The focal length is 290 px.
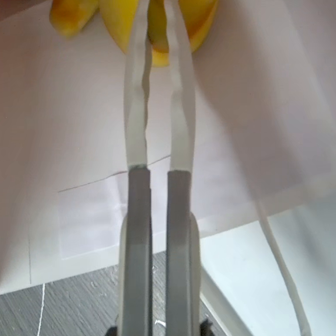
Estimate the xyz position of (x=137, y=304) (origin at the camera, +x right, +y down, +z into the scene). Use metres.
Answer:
(-0.009, 0.035, 0.079)

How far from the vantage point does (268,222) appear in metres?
0.184

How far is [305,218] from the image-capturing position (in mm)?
178

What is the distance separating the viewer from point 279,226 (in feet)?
0.598

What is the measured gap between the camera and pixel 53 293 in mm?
231

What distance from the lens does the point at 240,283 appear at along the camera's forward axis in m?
0.187

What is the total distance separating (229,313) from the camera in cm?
18.6

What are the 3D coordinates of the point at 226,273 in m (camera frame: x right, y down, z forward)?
(0.037, 0.064, 0.190)

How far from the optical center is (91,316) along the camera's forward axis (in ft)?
0.719

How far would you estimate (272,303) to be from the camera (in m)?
0.180

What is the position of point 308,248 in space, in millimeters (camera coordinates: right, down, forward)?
(83, 45, 176)

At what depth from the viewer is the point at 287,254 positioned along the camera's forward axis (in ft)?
0.590
